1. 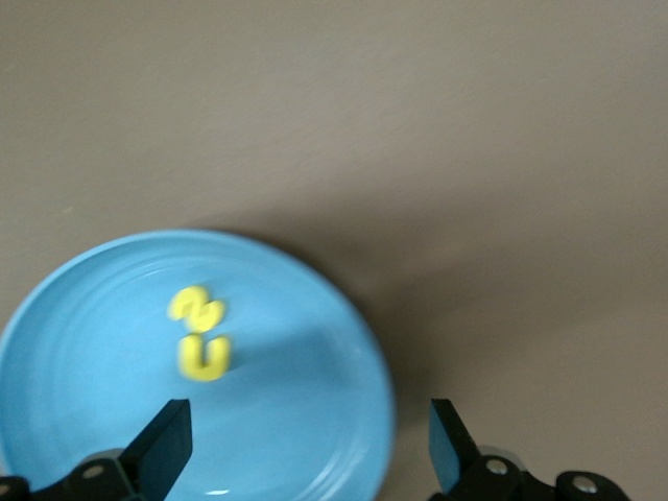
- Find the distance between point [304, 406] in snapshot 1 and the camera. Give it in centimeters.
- 21.7 centimeters.
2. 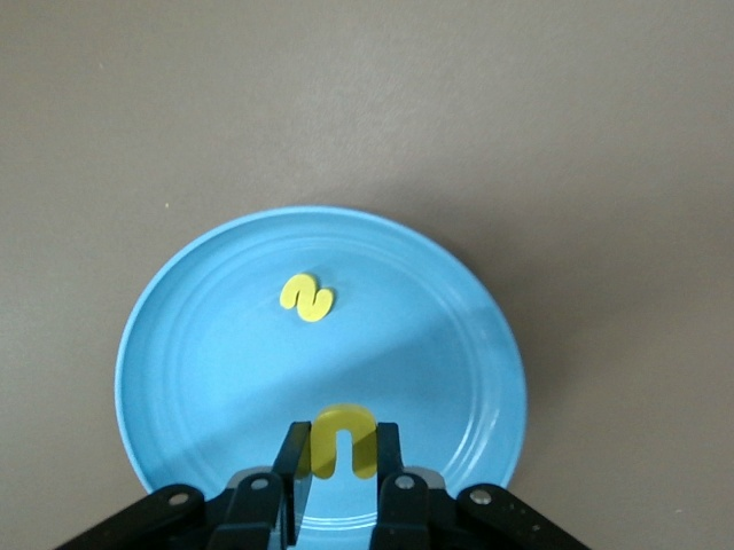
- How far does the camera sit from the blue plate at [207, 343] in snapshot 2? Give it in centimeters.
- 22.5 centimeters.
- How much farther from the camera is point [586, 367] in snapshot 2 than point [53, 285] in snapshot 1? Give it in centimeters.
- 3.8 centimeters.
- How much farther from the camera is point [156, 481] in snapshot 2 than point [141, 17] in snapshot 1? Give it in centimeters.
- 3.7 centimeters.
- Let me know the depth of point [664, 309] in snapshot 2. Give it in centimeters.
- 21.8 centimeters.
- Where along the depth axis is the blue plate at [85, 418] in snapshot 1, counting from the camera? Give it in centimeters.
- 21.5 centimeters.
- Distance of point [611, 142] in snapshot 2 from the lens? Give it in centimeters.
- 20.4 centimeters.
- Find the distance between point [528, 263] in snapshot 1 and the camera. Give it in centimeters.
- 21.2 centimeters.
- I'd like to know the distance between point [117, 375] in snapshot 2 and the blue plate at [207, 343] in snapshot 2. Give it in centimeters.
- 4.3 centimeters.
